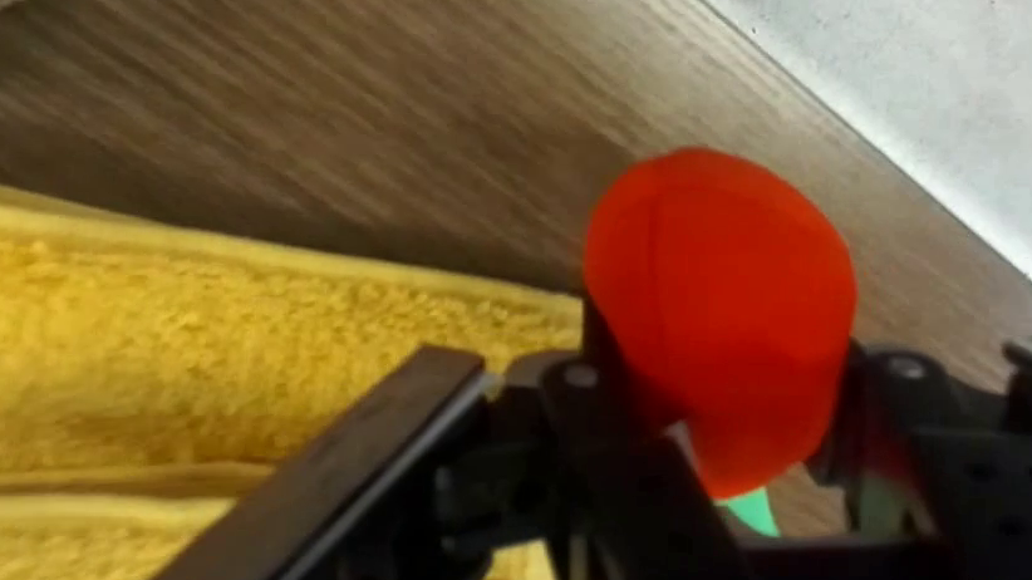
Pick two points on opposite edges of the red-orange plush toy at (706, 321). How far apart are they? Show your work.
Real size ≈ 3.8 cm
Endpoints: (624, 362), (847, 252)
Size in the image = sqrt((847 - 624)^2 + (362 - 252)^2) = 249 px
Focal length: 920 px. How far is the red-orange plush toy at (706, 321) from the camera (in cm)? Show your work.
Distance from the camera = focal length * real size / size in the image = 920 * 3.8 / 249 = 14.0 cm
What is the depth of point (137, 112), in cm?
16.7
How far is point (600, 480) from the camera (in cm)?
9.9
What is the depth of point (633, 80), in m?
0.180
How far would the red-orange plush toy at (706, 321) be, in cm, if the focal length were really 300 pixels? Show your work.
Distance from the camera = focal length * real size / size in the image = 300 * 3.8 / 249 = 4.6 cm
